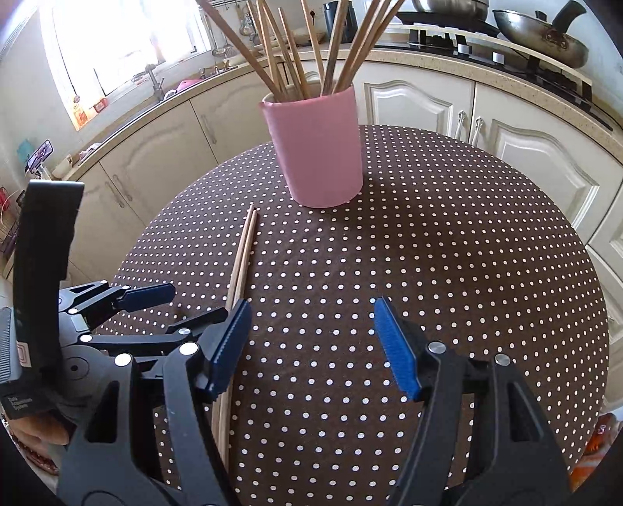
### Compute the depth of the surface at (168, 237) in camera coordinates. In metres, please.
0.254 metres.

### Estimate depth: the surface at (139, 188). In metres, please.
0.752 metres.

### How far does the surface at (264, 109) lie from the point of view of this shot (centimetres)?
17.1 centimetres.

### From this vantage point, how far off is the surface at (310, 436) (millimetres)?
107 millimetres.

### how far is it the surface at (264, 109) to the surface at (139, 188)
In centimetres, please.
87.5 centimetres.

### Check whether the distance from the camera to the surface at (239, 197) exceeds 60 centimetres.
No.

